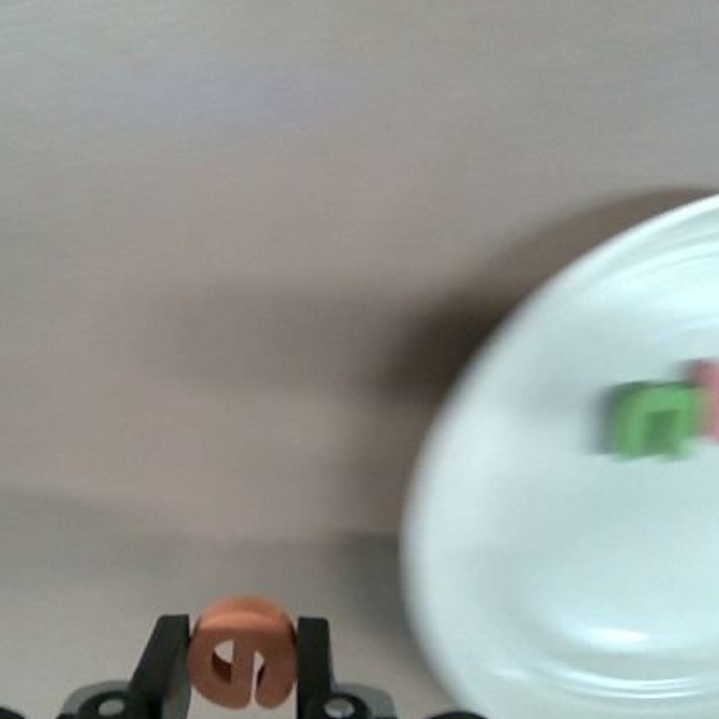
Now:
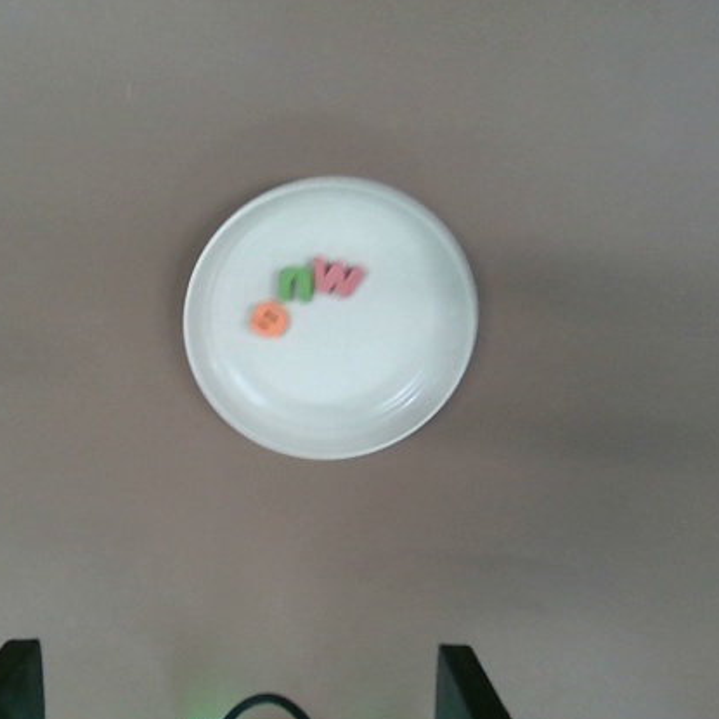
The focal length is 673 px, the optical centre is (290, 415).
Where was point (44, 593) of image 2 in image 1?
out of view
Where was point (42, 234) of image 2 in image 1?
[71, 305]
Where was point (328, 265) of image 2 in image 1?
out of view
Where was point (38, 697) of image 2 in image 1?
on the gripper
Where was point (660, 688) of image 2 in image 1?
out of view
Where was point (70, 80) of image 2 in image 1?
out of view
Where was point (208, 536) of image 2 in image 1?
out of view
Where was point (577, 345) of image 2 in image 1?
out of view
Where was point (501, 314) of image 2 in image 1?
out of view
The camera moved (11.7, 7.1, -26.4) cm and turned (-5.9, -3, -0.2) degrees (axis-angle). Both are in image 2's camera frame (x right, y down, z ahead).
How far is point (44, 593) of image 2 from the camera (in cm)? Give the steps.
Same point in image 1: out of view, so can't triangulate
Depth ≈ 59.9 cm
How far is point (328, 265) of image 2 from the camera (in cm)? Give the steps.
Same point in image 1: out of view, so can't triangulate
Depth ≈ 45.5 cm
